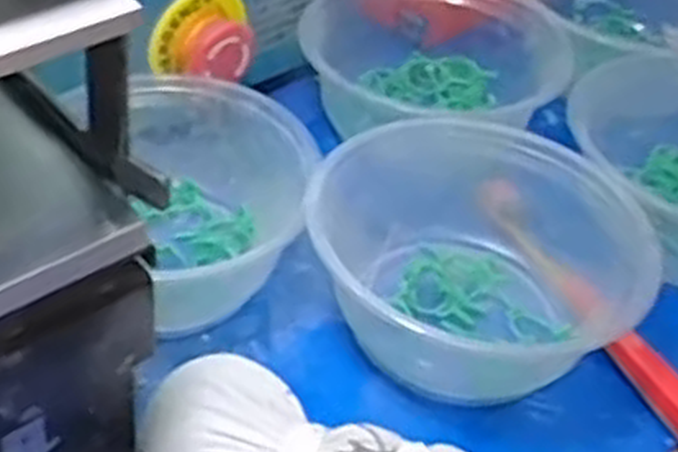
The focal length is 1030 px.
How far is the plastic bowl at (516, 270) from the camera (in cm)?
43.5
